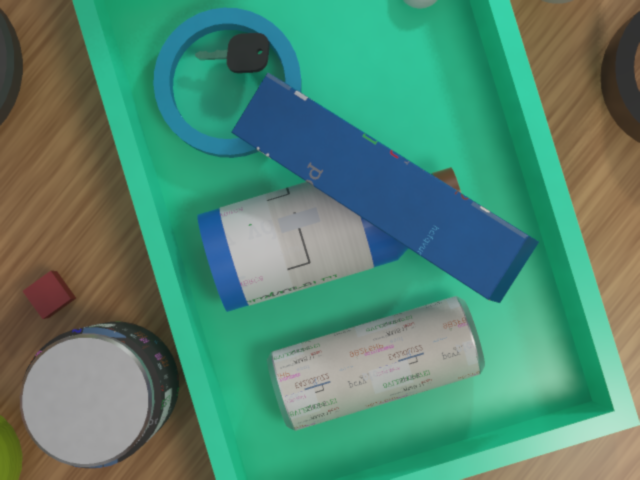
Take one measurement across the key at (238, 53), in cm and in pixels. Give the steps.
True size ≈ 4.9 cm
Endpoints: (197, 53), (268, 53)
Apparent size = 268 − 197 = 71 px
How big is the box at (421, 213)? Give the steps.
True size ≈ 19.6 cm
Endpoints: (248, 104), (518, 274)
Apparent size = √((518 − 248)² + (274 − 104)²) = 319 px
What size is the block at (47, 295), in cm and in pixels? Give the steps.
True size ≈ 2.5 cm
Endpoints: (33, 306), (64, 283)
Apparent size = √((64 − 33)² + (306 − 283)²) = 39 px
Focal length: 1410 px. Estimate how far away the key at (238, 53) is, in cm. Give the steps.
Distance = focal length × true size / apparent size = 1410 × 4.9 / 71 = 97.3 cm
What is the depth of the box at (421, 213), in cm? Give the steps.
Distance = focal length × true size / apparent size = 1410 × 19.6 / 319 = 86.6 cm
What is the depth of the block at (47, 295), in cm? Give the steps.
Distance = focal length × true size / apparent size = 1410 × 2.5 / 39 = 90.4 cm
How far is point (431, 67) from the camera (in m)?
0.949
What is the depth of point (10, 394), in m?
0.946
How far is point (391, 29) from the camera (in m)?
0.949
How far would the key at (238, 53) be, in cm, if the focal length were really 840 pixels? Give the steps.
Distance = focal length × true size / apparent size = 840 × 4.9 / 71 = 58.0 cm
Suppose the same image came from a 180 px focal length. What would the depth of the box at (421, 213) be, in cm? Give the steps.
Distance = focal length × true size / apparent size = 180 × 19.6 / 319 = 11.1 cm
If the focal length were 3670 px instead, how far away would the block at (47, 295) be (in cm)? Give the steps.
Distance = focal length × true size / apparent size = 3670 × 2.5 / 39 = 235.3 cm
